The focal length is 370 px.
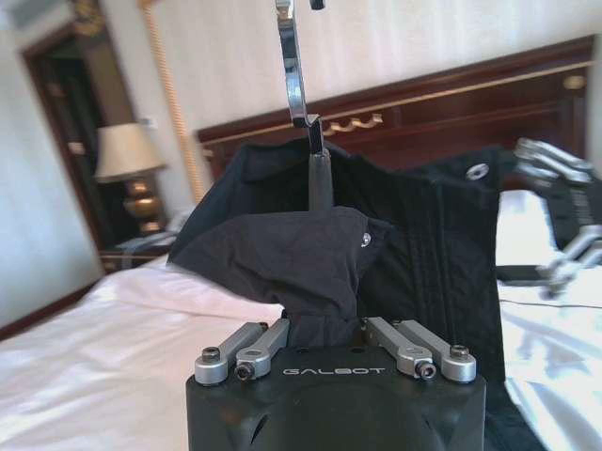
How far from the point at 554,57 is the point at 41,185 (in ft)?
11.990

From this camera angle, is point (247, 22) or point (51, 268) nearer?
point (247, 22)

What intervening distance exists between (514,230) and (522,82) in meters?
0.647

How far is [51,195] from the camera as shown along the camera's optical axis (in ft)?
10.585

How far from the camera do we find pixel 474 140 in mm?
1581

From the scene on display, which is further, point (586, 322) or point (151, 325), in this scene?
point (151, 325)

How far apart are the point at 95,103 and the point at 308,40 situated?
246.3cm

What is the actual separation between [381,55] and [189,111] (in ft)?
4.147

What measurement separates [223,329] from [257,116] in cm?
136.2

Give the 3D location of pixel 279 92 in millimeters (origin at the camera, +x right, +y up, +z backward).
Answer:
(-120, 741, -2000)

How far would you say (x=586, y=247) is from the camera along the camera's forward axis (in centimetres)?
31.6

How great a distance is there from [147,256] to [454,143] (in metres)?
1.726

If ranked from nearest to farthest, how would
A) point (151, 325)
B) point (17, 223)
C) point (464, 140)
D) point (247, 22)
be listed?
point (151, 325) → point (464, 140) → point (247, 22) → point (17, 223)

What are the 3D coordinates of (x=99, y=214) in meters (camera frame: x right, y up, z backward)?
(-1.905, 0.140, -3.469)

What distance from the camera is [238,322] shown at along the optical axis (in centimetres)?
107.4

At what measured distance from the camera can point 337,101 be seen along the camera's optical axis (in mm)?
1807

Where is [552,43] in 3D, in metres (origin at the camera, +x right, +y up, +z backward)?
(0.945, 0.702, -1.387)

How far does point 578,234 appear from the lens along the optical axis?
319 millimetres

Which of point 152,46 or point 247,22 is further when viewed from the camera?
point 152,46

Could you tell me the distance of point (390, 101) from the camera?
1690mm

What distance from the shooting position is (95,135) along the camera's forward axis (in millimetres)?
3400

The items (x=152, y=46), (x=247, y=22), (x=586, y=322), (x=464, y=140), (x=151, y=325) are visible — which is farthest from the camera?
(x=152, y=46)

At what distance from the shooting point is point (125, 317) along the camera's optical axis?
1.309 metres
